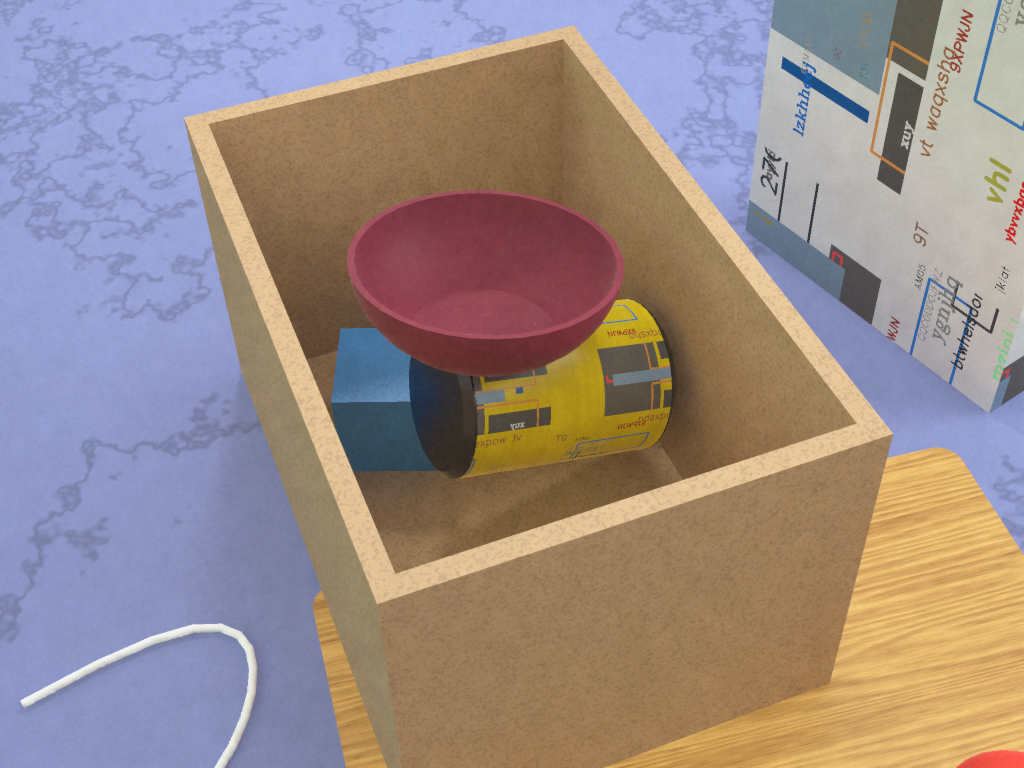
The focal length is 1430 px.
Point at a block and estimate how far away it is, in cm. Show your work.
Pixel: (375, 404)
Endpoints: (357, 328), (392, 470)
Size in pixels = sqrt((392 - 357)**2 + (470 - 328)**2) = 146 px
Actual size ~ 7.5 cm
Depth = focal length * actual size / size in pixels = 1430 * 7.5 / 146 = 73.5 cm
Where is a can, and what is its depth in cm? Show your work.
Pixel: (551, 402)
Endpoints: (417, 433), (673, 362)
Size in pixels = sqrt((673 - 417)**2 + (433 - 362)**2) = 266 px
Actual size ~ 12.6 cm
Depth = focal length * actual size / size in pixels = 1430 * 12.6 / 266 = 67.7 cm
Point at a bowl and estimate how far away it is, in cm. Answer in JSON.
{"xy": [484, 280], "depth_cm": 66.6}
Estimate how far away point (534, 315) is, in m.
0.650
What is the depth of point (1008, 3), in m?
0.632
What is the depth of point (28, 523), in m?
0.727
